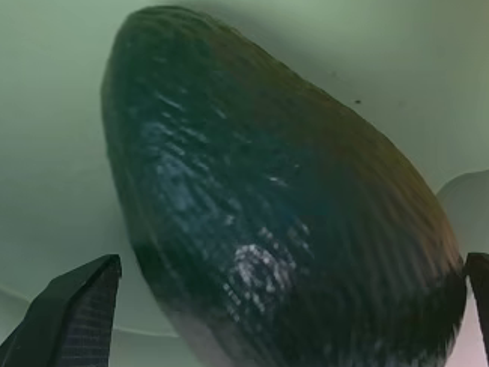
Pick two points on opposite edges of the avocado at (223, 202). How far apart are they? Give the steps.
True size ≈ 8.4 cm
Endpoints: (101, 118), (448, 356)
Size in pixels = √((448 − 101)² + (356 − 118)²) = 421 px
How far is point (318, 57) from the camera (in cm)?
15.0
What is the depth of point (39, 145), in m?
0.14
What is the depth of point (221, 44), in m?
0.12
